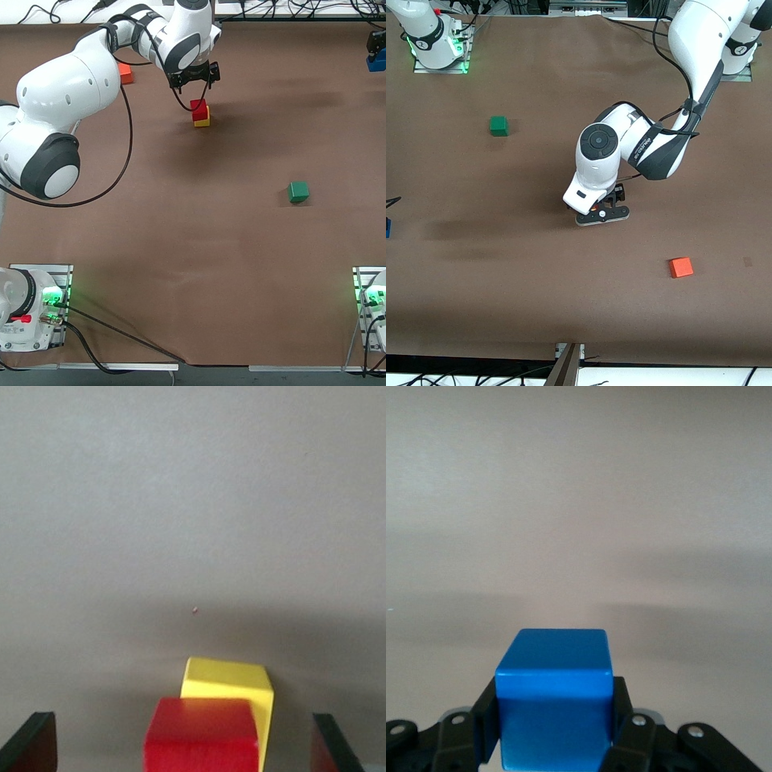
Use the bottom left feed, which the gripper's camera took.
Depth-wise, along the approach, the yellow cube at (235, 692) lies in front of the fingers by 7 cm.
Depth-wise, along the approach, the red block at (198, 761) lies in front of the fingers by 2 cm.
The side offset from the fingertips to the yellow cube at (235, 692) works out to 2 cm to the right.
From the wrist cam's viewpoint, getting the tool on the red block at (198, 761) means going down.
